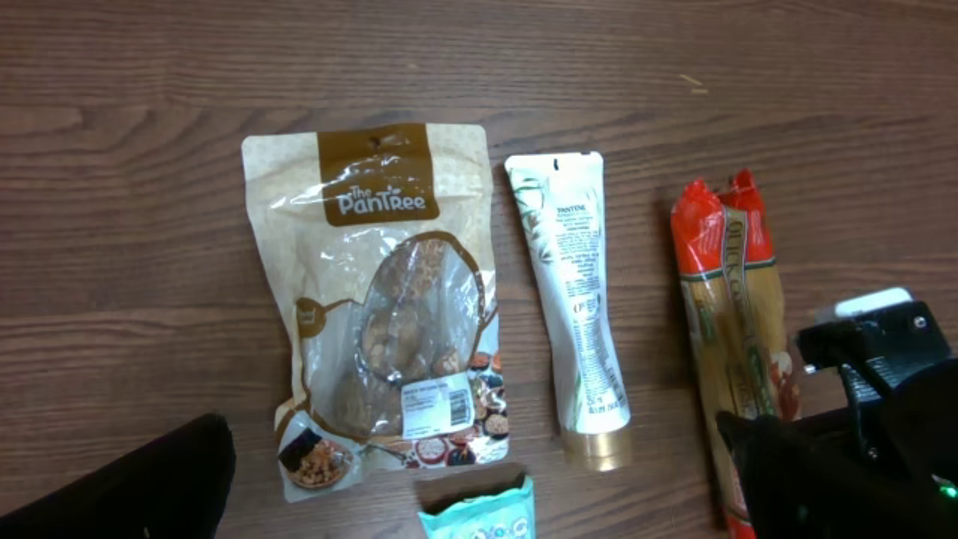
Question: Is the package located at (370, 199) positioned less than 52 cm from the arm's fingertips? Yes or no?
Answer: Yes

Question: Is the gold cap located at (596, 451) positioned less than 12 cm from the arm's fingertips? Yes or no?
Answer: No

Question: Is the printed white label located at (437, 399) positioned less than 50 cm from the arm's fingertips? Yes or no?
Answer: Yes

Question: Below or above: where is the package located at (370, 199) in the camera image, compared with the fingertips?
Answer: Above

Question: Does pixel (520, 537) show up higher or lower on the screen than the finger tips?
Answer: Lower

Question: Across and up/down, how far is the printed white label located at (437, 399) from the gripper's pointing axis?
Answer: 2.8 cm left; 14.1 cm down

